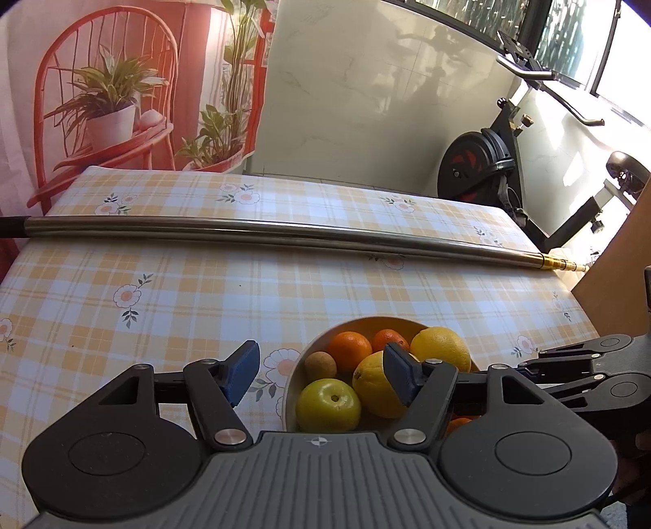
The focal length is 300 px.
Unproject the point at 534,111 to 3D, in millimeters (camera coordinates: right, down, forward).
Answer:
(1041, -797, 1037)

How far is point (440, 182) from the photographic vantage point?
4.693 ft

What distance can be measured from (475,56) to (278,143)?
113.9 centimetres

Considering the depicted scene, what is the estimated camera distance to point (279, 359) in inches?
10.34

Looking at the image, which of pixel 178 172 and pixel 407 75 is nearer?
pixel 178 172

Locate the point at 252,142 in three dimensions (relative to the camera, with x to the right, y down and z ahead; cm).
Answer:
(-28.1, -56.1, 117.3)

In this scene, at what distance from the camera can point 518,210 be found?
78.4 centimetres

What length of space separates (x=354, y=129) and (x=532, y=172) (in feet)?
2.914

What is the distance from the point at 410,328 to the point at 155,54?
778 millimetres

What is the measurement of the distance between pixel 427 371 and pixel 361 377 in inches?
4.76

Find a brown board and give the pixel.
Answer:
(618, 276)

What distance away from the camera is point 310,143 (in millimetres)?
1372

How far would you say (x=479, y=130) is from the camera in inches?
55.56

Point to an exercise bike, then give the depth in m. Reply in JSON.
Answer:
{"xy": [488, 162], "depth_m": 1.094}

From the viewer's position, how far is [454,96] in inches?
50.11

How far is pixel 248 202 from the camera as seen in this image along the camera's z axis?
0.426 meters

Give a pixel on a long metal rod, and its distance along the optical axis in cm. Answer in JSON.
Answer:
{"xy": [285, 232], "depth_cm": 35.4}

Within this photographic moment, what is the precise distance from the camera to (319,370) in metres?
0.231

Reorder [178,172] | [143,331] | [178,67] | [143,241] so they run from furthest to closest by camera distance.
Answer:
[178,67] > [178,172] > [143,241] > [143,331]
